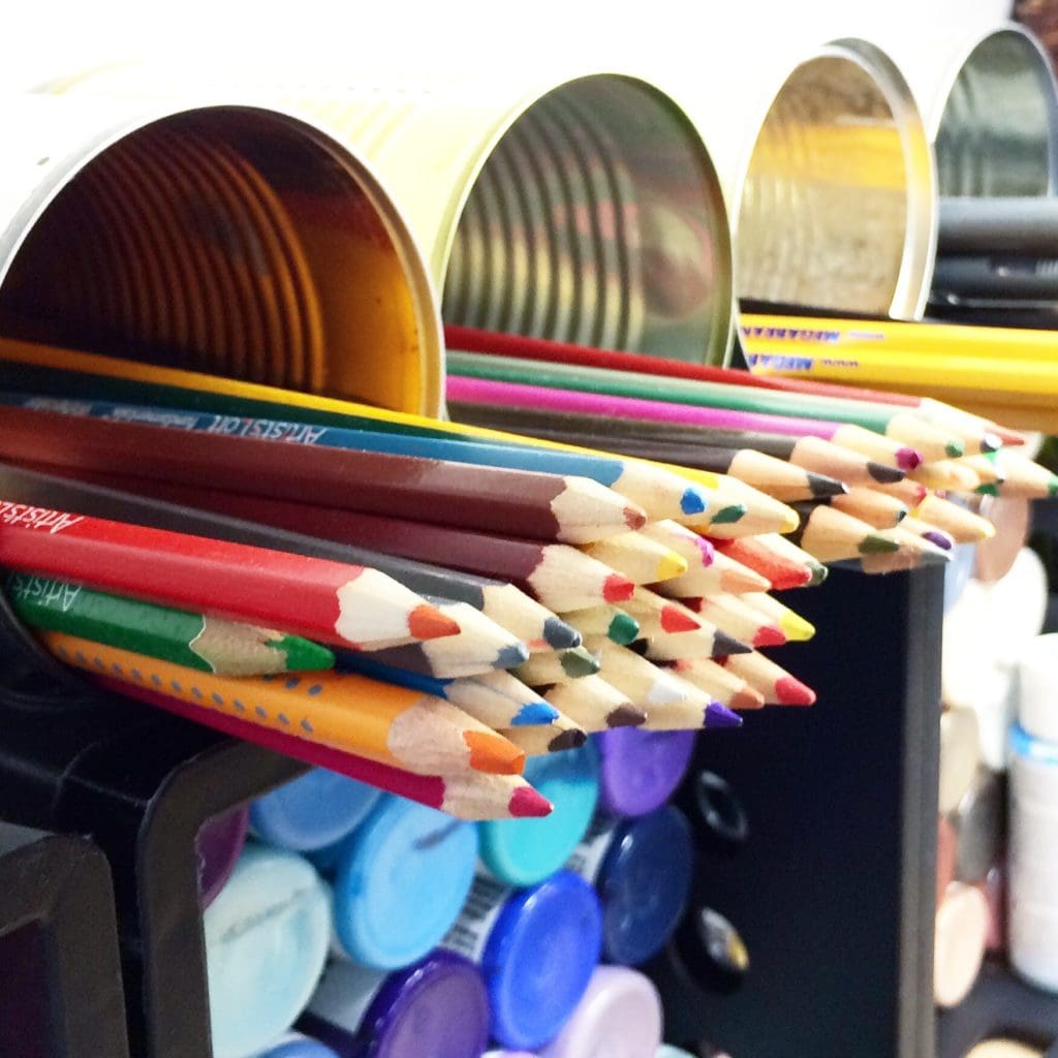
nearer item, the red colored pencil at pixel (365, 772) vs the paint bottle at pixel (530, 952): red colored pencil
Distance (the tin can at pixel (534, 198), the paint bottle at pixel (530, 952)) (cm): 12
viewer distance to the magenta colored pencil at pixel (647, 409) (cm): 26
